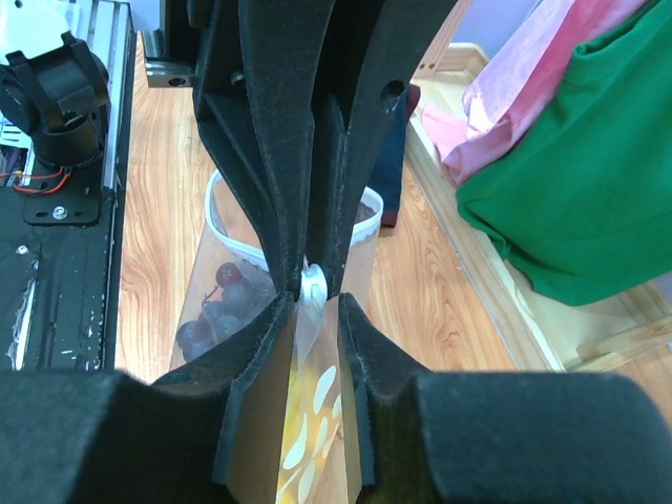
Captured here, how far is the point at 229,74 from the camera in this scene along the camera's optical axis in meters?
0.128

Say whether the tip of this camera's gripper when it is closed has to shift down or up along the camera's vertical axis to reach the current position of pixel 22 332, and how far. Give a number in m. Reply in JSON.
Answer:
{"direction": "down", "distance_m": 0.057}

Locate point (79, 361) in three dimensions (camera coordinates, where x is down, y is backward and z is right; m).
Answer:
(0.105, -0.378, -0.237)

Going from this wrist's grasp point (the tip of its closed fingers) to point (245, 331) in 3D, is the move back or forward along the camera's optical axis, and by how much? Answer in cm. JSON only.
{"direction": "back", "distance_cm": 4.5}

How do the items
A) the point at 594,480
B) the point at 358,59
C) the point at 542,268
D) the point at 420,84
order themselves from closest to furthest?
the point at 594,480
the point at 358,59
the point at 542,268
the point at 420,84

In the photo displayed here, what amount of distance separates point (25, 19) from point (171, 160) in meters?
0.204

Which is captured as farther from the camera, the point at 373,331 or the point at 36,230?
the point at 36,230

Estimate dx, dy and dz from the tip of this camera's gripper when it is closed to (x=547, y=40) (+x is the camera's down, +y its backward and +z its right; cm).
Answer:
(-17.2, -14.6, 16.3)

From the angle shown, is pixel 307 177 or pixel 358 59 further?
pixel 307 177

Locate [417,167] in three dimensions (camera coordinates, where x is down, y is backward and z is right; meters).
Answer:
(-0.119, -0.592, 0.122)

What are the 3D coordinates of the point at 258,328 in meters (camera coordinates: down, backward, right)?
(0.020, -0.106, -0.019)

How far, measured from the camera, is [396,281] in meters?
0.508

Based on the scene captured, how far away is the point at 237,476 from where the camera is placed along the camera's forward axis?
0.223 feet

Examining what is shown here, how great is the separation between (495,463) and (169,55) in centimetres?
15.5

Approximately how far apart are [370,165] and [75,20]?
679 millimetres

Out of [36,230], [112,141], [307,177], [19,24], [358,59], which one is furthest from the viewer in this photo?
[112,141]

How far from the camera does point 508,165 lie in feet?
1.305

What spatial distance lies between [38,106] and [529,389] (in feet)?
1.465

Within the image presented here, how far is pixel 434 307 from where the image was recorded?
1.653 ft

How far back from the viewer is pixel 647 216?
1.380 feet

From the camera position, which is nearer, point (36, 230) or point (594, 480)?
point (594, 480)

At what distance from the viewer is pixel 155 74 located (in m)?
0.140

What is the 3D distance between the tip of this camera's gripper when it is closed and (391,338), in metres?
0.339

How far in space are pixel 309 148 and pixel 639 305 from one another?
62.6 centimetres

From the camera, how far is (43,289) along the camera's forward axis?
1.308ft

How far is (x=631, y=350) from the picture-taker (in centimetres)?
46.8

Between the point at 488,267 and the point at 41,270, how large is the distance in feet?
1.621
